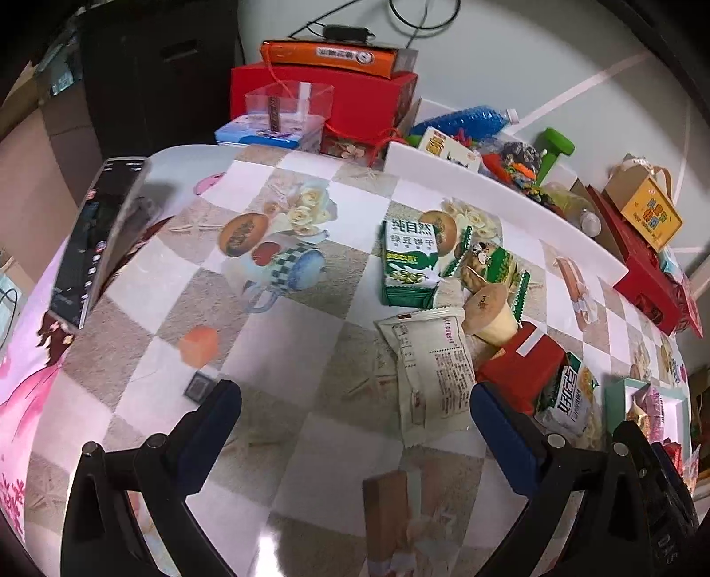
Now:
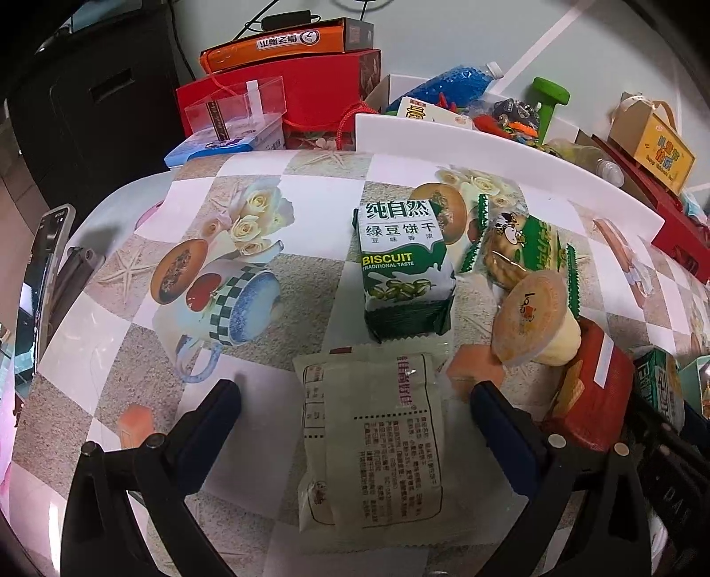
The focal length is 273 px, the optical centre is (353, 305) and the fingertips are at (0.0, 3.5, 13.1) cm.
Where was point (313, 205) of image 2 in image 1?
[351, 210]
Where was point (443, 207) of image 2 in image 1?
[441, 230]
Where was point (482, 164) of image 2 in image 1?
[477, 202]
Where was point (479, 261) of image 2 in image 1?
[457, 271]
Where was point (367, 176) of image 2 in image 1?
[392, 196]
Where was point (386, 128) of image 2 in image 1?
[412, 159]
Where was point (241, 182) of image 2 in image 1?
[297, 178]
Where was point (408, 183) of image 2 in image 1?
[420, 207]
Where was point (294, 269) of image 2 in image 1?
[335, 251]
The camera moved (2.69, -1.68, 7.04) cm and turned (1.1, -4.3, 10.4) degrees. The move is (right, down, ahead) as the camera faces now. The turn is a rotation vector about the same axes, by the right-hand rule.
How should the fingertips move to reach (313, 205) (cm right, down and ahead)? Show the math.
Same point in image 1: (351, 210)
Lens distortion: small
Without the rotation = (351, 210) rotated by (-1.1, 4.3, -10.4) degrees = (355, 216)
Disparity in x = 355 - 313 = 42 px
Pixels from centre = 355 - 353 = 2 px
Depth = (focal length × move right - pixels from centre × move ahead) / disparity = (273 × 2.69 - 2 × 7.04) / 42 = (734.37 - 14.08) / 42 = 720.29 / 42 = 17.1 cm
Right of the camera ≈ -2.7 cm
Down from the camera ≈ -6.6 cm
Offset = (right, down, depth) - fingertips = (-2.7, -6.6, 17.1) - (0.0, 3.5, 13.1) = (-2.7, -10.1, 4.0) cm
If I closed now, would that point be between the fingertips? no
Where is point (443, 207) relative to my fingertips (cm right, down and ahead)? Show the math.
Same point in image 1: (441, 230)
Lens distortion: small
Without the rotation = (441, 230) rotated by (-1.1, 4.3, -10.4) degrees = (449, 217)
Disparity in y = 217 - 207 = 10 px
Pixels from centre = 217 - 305 = -88 px
Depth = (focal length × move down - pixels from centre × move ahead) / disparity = (273 × (-1.68) - (-88) × 7.04) / 10 = (-458.64 - (-619.52)) / 10 = 160.88 / 10 = 16.1 cm
Right of the camera ≈ 5.8 cm
Down from the camera ≈ -6.3 cm
Offset = (right, down, depth) - fingertips = (5.8, -6.3, 16.1) - (0.0, 3.5, 13.1) = (5.8, -9.8, 3.0) cm
If I closed now, would that point be between the fingertips? no
